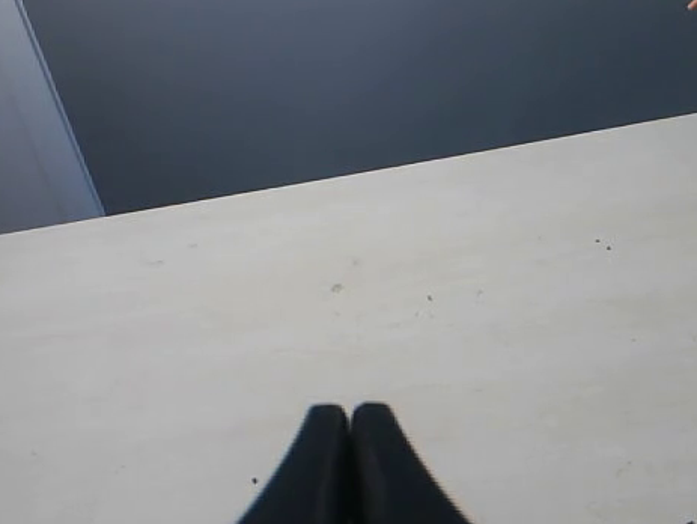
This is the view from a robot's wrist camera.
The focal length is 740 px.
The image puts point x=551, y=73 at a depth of 101 centimeters.
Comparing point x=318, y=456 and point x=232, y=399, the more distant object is point x=232, y=399.
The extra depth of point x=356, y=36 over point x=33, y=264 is 31 centimeters.
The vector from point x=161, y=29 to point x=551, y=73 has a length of 52 centimeters.
